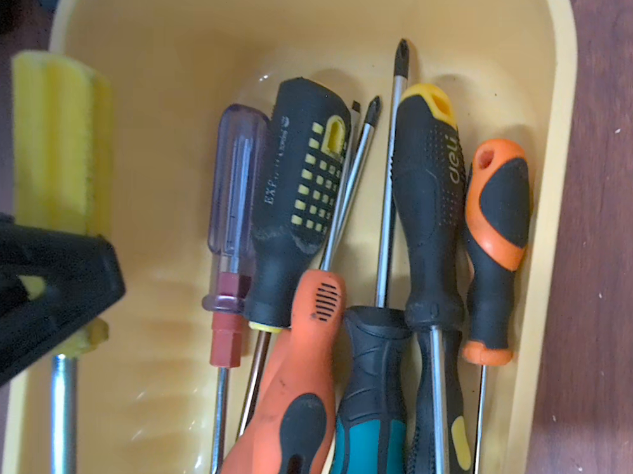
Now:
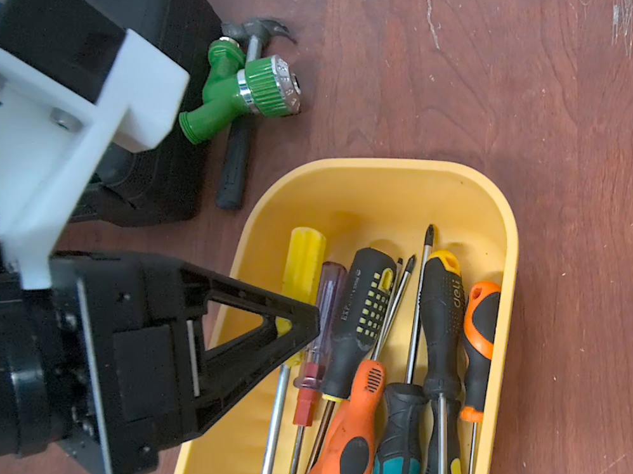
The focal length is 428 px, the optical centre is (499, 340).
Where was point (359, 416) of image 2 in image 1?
[306, 361]
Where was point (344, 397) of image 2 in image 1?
[283, 326]
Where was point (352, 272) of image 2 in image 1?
[276, 122]
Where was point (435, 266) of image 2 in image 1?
[415, 110]
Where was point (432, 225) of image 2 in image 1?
[405, 42]
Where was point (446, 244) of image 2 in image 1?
[431, 76]
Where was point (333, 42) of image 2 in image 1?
out of view
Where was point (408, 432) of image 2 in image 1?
[385, 381]
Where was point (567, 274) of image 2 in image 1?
[623, 129]
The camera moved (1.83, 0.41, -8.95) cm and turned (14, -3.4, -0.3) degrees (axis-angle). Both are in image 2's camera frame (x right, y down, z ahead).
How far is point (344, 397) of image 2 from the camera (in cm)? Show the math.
In image 1: (283, 326)
Lens distortion: small
Corrected for the turn = (283, 326) rotated by (-14, 3.4, 0.3) degrees = (310, 430)
Disparity in x = 310 - 344 = -34 px
Pixels from centre = 310 - 499 = -189 px
Depth = (focal length * move right - pixels from centre * move ahead) / disparity = (428 * 1.83 - (-189) * (-8.95)) / (-34) = (783.24 - 1691.55) / (-34) = -908.31 / (-34) = 26.7 cm
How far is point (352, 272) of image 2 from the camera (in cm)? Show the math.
In image 1: (276, 122)
Lens distortion: small, but non-square pixels can throw off triangulation
Depth ≈ 27.2 cm
